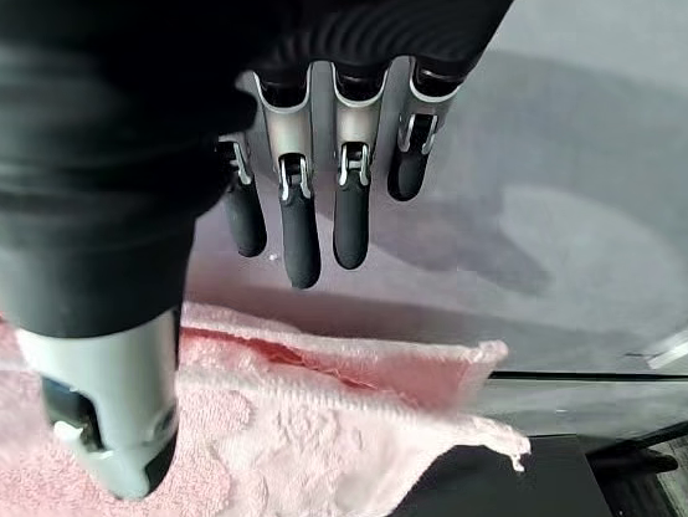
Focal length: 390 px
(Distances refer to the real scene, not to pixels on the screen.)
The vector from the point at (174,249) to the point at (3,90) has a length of three centimetres.
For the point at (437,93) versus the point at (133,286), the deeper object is the point at (437,93).
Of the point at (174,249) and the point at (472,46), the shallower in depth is the point at (174,249).
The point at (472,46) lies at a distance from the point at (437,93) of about three centimetres.
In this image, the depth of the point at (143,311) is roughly six centimetres.
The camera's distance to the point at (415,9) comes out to seven centimetres.
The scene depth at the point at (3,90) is four centimetres.
